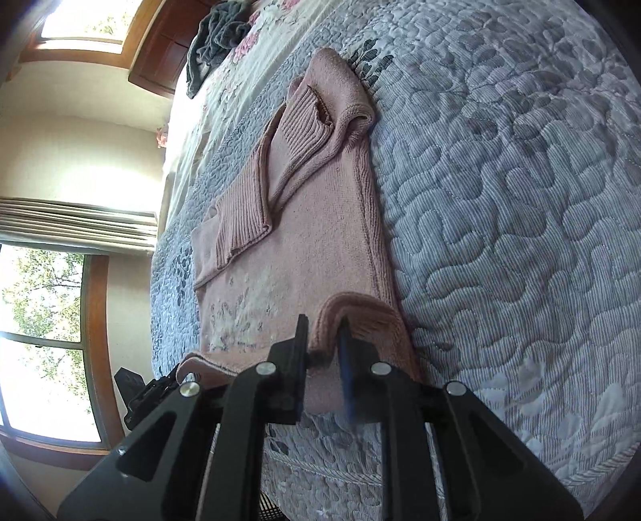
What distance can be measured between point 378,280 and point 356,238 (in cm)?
3.9

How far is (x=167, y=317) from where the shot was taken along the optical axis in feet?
2.373

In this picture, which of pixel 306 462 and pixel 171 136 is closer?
pixel 306 462

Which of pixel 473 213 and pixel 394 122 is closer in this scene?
pixel 473 213

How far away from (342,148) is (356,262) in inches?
4.45

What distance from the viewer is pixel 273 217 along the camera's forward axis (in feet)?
1.031

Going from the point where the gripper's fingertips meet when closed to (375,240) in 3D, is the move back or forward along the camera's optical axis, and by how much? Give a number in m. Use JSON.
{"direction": "forward", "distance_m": 0.046}

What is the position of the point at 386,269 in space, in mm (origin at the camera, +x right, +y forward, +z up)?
(46, 170, -4)

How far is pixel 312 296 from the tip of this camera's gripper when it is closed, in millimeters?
105

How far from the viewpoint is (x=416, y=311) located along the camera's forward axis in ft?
0.503

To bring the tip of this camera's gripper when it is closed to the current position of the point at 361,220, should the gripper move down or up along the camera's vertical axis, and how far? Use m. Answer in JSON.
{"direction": "up", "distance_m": 0.070}

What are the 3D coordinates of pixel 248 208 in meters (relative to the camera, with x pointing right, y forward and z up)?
(-0.105, 0.338, 0.079)

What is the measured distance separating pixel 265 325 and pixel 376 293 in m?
0.174

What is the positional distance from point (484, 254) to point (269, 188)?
27.0 centimetres

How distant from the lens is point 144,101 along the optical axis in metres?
1.333

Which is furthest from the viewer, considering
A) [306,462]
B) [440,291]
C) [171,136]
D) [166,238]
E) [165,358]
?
[171,136]

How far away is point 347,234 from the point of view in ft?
0.656

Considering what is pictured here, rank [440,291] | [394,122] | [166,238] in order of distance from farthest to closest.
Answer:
1. [166,238]
2. [394,122]
3. [440,291]

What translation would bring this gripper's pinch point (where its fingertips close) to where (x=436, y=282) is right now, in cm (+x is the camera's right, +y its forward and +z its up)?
(7.2, 1.5, 2.4)

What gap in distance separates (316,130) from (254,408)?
0.833 feet

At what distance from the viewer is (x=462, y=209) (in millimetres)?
132

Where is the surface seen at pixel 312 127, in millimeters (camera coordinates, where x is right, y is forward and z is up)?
(-9, 241, 149)

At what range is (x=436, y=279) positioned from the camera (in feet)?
0.472

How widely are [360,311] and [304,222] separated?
14.7 centimetres

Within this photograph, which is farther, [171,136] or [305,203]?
[171,136]

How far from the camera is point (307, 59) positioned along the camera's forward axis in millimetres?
305

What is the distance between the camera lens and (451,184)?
13.7 centimetres
